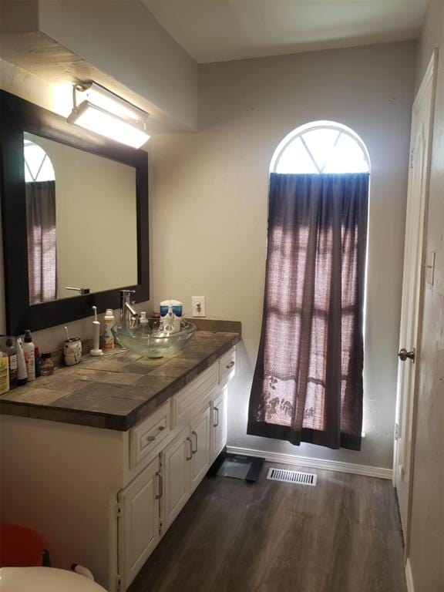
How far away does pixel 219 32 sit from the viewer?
7.89ft

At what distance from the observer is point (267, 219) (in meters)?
2.78

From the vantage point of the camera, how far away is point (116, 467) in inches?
62.9

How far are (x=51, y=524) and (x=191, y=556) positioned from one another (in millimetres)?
689

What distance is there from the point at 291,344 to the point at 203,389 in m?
0.67

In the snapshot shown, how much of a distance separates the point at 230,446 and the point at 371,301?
4.26ft

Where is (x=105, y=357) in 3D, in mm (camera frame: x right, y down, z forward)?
(-581, 305, 2277)

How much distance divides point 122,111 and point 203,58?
0.82 m

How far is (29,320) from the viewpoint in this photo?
1.92m

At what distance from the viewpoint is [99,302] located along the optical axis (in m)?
2.38

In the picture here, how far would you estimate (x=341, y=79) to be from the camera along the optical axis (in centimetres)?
259

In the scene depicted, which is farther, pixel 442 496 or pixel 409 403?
pixel 409 403

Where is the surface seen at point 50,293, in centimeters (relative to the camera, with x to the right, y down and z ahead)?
(-77, -1, 204)

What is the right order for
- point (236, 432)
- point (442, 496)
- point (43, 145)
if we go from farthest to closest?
point (236, 432) → point (43, 145) → point (442, 496)

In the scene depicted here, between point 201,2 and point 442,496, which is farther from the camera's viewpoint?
point 201,2

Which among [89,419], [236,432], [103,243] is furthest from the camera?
[236,432]

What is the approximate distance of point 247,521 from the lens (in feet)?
7.56

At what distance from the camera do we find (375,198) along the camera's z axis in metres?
2.57

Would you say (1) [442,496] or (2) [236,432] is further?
(2) [236,432]

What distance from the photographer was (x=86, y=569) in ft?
5.19

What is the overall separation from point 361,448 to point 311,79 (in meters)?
2.18

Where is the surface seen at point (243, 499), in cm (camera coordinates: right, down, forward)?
(12, 111, 250)

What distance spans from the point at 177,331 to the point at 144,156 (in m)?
1.13
